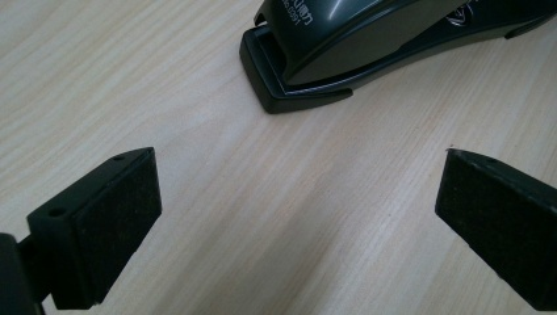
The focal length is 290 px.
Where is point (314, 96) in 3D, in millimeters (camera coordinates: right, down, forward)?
(19, -32, 147)

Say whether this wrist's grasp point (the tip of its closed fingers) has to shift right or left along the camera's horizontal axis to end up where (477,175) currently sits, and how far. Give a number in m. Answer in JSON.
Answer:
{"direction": "right", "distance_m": 0.044}

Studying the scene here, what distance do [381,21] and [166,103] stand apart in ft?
0.358

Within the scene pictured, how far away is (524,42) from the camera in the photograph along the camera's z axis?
199mm

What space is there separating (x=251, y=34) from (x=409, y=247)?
0.443 feet

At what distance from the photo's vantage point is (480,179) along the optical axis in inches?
2.97

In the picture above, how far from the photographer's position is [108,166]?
0.250ft

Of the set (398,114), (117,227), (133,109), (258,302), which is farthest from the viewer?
(398,114)

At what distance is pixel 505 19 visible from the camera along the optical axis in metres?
0.180

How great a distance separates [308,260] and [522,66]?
196 millimetres

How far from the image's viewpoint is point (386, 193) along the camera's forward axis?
14.9cm

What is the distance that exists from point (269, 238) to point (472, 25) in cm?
17.5

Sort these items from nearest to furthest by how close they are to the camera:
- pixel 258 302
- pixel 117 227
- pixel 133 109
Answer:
1. pixel 117 227
2. pixel 258 302
3. pixel 133 109

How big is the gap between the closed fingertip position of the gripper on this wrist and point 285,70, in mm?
46

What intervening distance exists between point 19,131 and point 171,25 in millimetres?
94

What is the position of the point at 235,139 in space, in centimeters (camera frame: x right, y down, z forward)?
(-2.2, -0.9, 14.8)

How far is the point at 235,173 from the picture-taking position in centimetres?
14.2

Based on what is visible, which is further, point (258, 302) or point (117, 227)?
point (258, 302)

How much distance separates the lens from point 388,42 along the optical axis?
0.443 feet

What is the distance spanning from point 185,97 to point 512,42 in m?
0.223

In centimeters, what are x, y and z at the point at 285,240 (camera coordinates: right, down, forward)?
(0.3, 3.9, 13.5)

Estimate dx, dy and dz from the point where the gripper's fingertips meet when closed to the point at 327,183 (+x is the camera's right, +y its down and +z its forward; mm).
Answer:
(15, 11, 35)

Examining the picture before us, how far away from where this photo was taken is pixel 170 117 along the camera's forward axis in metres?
0.147

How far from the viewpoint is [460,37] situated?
171 millimetres

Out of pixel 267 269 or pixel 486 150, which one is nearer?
pixel 267 269

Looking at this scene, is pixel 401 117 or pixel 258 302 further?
pixel 401 117

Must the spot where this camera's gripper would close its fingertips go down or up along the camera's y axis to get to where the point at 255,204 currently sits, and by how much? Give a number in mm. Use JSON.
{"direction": "down", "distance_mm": 21}
